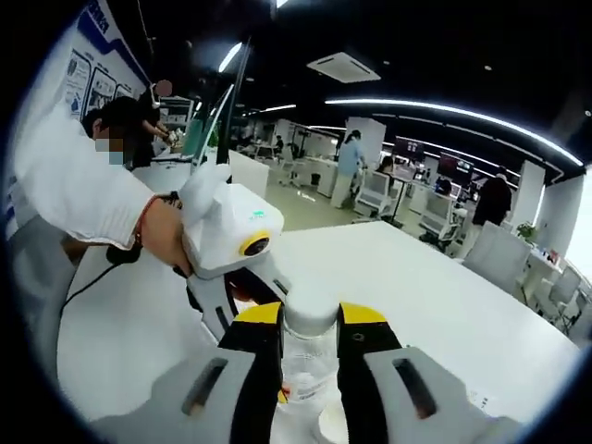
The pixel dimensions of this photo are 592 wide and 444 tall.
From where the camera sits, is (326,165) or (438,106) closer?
(438,106)

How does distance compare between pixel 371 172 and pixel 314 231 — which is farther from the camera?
pixel 371 172

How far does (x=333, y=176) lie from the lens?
4063 millimetres

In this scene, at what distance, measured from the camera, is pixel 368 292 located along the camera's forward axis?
404 millimetres

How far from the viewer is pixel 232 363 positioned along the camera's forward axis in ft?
0.160

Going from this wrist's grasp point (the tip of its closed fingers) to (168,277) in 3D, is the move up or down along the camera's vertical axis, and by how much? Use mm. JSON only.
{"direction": "down", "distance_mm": 69}

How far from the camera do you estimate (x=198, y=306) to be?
4.99 inches

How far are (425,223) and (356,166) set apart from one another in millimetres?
1596

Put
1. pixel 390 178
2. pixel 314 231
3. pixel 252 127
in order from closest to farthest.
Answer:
pixel 314 231, pixel 390 178, pixel 252 127

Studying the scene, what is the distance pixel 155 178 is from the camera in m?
0.414

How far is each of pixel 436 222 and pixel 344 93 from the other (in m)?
3.839

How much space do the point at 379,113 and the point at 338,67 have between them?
3.111 m

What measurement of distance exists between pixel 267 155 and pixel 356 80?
3056 millimetres

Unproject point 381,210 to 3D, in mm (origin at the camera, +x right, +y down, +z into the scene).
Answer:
(1087, -74, 2684)

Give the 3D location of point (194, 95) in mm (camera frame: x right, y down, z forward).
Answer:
(-760, -816, 984)

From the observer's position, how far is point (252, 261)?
0.169m

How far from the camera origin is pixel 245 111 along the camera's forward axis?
4.786 meters

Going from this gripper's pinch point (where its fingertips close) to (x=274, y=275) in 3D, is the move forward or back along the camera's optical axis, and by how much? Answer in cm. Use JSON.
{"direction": "forward", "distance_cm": 6.1}

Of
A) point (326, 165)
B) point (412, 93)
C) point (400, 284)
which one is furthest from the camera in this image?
point (326, 165)

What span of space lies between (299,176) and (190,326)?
187.93 inches

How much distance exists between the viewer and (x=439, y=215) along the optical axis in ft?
6.789

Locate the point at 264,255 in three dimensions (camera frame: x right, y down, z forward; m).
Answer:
(-0.041, 0.039, 0.186)

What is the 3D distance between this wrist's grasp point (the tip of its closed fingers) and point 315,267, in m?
0.345

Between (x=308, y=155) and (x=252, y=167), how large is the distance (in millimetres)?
3556

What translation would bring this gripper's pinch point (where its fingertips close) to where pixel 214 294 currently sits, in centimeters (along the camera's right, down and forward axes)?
(-8.3, 0.6, 0.3)

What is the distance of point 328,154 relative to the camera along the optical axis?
5107 millimetres

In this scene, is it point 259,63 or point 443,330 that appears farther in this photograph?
point 259,63
